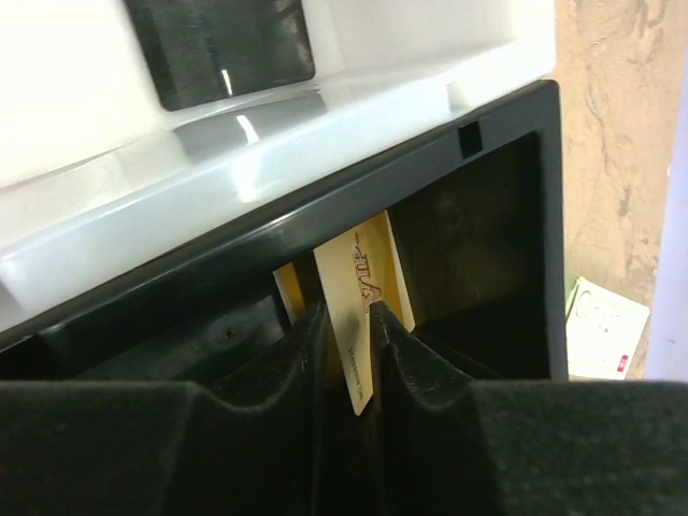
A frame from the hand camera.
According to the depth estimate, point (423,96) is 8.2 cm from the camera.
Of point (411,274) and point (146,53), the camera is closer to point (146,53).
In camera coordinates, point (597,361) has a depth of 26.4 cm.
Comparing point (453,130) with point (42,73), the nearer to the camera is point (453,130).
